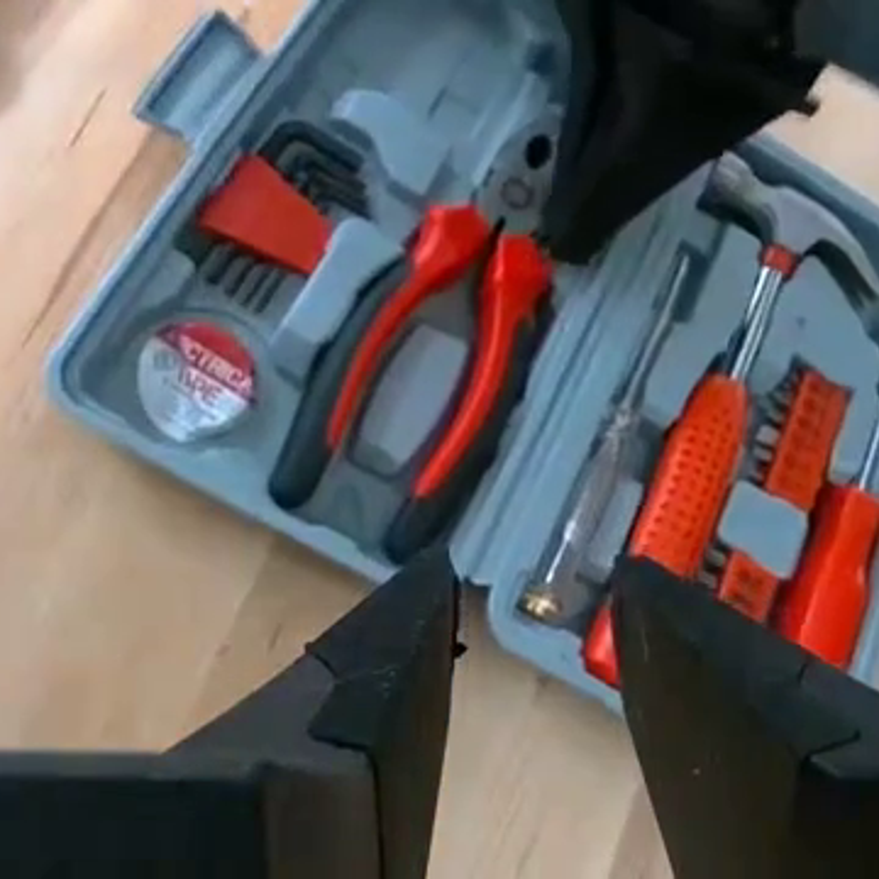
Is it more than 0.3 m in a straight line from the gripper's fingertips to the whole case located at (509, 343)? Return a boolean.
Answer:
False
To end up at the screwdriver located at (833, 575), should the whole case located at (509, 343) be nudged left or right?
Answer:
right
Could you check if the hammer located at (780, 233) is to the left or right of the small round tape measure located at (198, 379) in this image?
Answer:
right
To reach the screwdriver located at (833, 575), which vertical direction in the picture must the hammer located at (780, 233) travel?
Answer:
down
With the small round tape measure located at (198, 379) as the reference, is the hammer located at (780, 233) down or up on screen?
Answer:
up
